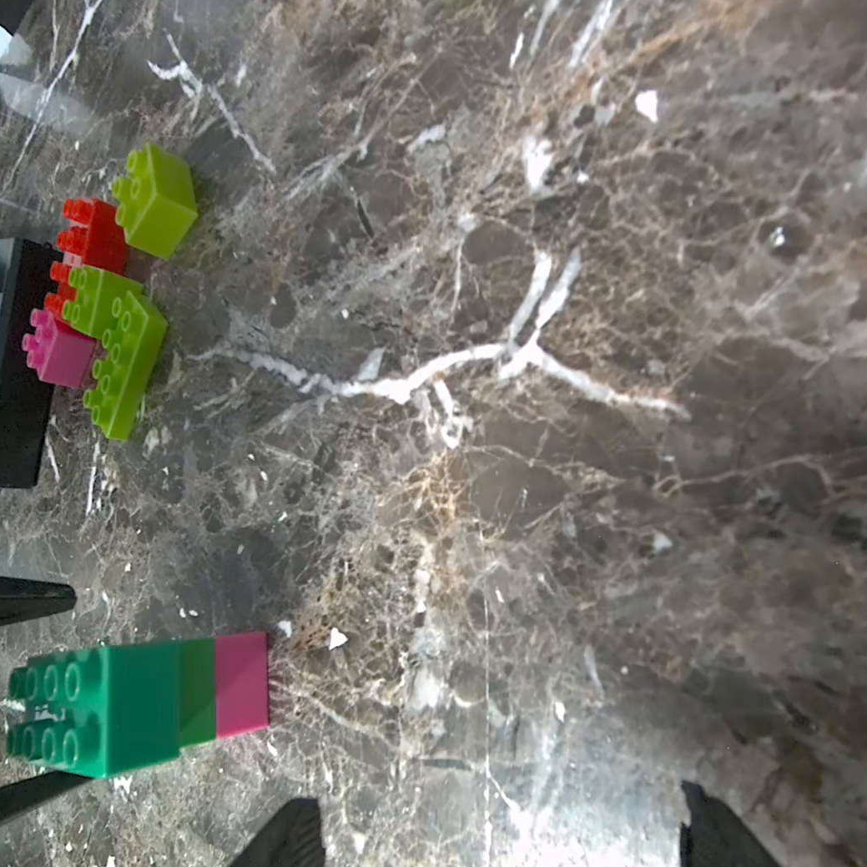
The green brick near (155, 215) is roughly 40 mm across.
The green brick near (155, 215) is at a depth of 258 mm.
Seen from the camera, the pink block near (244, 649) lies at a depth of 196 mm.
